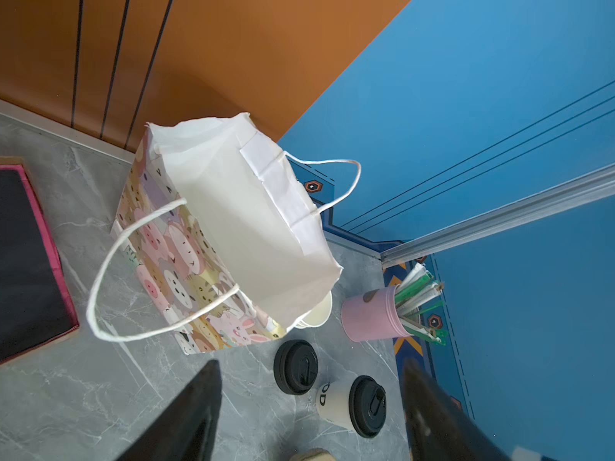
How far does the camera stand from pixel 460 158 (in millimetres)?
512

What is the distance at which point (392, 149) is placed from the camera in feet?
1.606

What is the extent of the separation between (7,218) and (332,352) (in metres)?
0.571

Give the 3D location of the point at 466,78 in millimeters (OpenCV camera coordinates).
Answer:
(232, -207, 369)

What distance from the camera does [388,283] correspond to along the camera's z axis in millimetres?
897

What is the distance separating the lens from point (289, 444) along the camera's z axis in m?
0.468

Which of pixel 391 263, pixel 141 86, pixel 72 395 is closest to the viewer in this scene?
pixel 72 395

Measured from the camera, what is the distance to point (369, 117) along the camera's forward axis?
1.390 feet

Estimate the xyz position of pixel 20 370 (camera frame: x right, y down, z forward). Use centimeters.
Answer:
(-32.1, 14.7, 30.0)

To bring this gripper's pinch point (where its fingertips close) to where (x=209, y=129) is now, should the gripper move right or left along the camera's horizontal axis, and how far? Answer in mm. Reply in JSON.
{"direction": "left", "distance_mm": 109}

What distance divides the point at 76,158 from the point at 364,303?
0.598 meters

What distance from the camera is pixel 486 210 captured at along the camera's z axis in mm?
688

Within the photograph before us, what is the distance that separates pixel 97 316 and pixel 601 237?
3.057 feet

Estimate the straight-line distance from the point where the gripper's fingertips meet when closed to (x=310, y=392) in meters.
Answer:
0.508

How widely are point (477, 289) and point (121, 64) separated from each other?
86.3 centimetres

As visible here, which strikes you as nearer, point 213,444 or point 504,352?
point 213,444

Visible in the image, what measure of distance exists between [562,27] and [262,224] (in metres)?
0.449

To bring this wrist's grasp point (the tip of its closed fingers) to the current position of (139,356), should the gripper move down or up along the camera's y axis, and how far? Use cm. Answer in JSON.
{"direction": "down", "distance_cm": 11.7}

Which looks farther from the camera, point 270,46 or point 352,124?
point 352,124

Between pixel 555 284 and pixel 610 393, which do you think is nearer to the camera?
pixel 610 393

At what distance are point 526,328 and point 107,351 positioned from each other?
0.819 m

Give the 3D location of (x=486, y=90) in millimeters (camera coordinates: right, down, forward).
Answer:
(273, -199, 383)

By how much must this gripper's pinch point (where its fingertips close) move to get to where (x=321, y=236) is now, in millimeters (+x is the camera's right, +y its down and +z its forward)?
(15, -42, 230)

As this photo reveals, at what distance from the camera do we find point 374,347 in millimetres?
705

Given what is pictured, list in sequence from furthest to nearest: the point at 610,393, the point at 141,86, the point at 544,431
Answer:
1. the point at 544,431
2. the point at 610,393
3. the point at 141,86

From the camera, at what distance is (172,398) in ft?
1.247

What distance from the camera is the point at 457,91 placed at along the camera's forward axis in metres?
0.385
